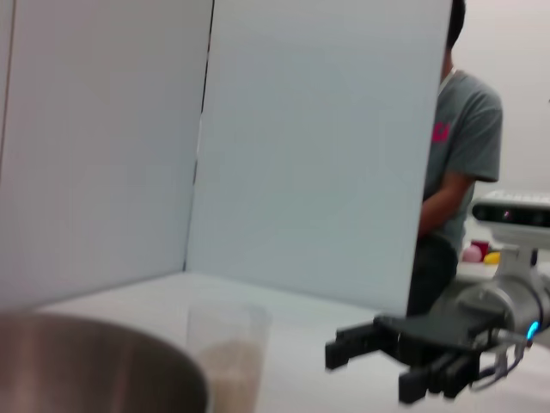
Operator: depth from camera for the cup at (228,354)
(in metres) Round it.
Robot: 0.39 metres
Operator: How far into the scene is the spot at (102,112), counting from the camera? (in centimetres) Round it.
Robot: 69 centimetres
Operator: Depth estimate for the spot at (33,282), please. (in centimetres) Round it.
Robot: 62 centimetres
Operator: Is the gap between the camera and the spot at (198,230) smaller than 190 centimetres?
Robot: yes
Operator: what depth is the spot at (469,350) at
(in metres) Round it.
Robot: 0.34 metres
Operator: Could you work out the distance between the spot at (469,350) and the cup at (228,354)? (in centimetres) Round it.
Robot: 17 centimetres
